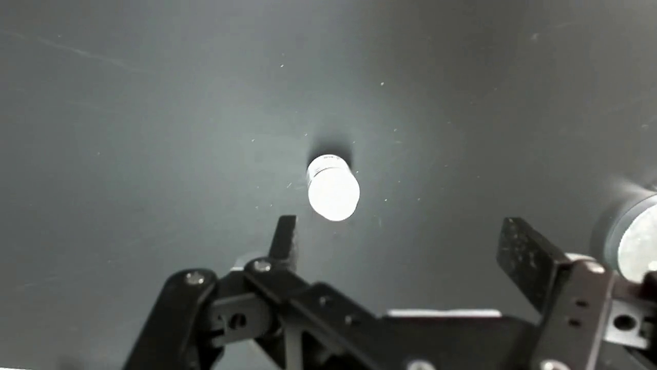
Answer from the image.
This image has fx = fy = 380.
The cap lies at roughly 40 cm from the camera.
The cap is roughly 5 cm across.
